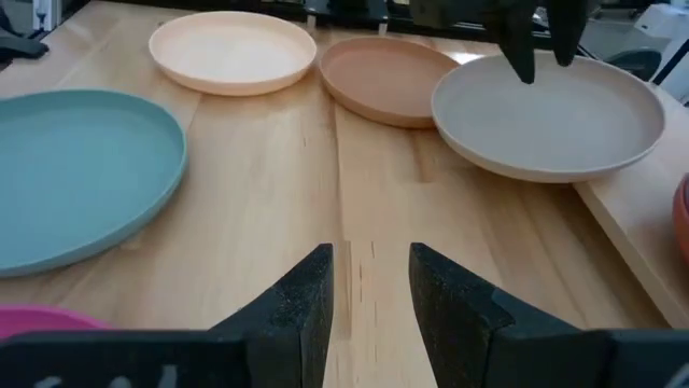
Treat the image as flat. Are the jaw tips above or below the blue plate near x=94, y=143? Below
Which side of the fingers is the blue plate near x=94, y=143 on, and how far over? 8.4 inches to the left
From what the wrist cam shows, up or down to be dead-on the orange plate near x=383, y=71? Up
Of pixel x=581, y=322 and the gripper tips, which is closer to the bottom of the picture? Pixel x=581, y=322
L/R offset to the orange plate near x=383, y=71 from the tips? 1.5 inches to the right
